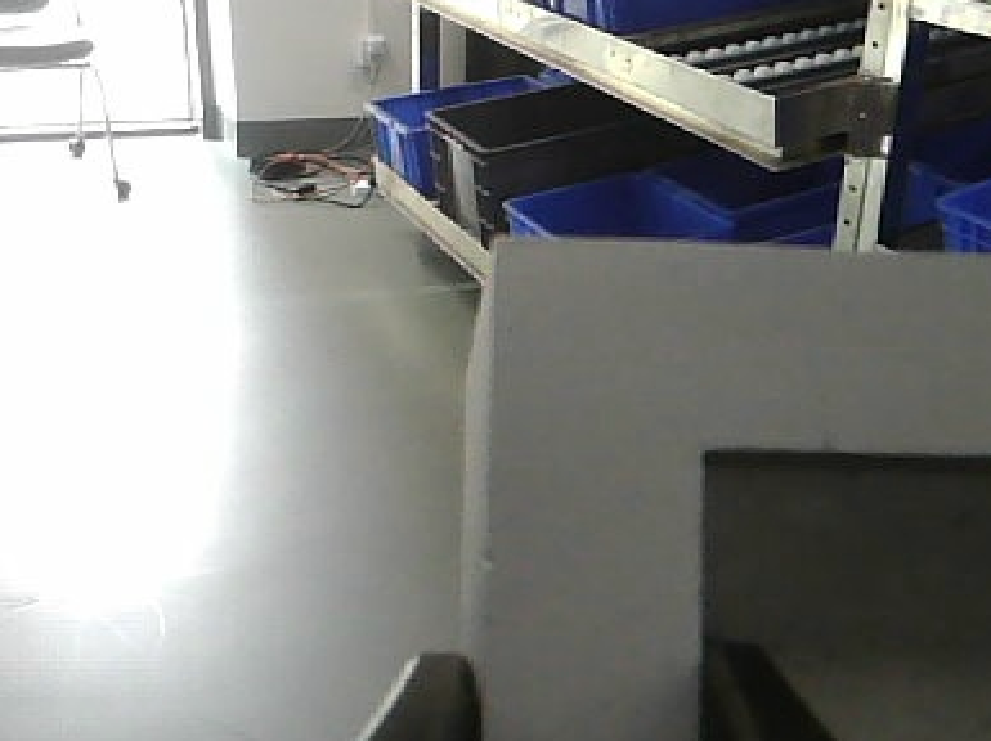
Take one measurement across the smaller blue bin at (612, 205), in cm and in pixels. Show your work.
Physical size ≈ 39.8 cm
Endpoints: (505, 205), (701, 205)
Size in pixels = 701 − 505 = 196 px
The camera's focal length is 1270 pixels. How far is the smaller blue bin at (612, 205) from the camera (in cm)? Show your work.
Distance from the camera = focal length × physical size / size in pixels = 1270 × 39.8 / 196 = 257.9 cm
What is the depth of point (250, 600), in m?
1.92
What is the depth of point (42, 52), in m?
3.53
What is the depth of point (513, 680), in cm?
10.6
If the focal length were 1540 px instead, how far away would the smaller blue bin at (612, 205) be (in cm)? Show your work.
Distance from the camera = focal length × physical size / size in pixels = 1540 × 39.8 / 196 = 312.7 cm
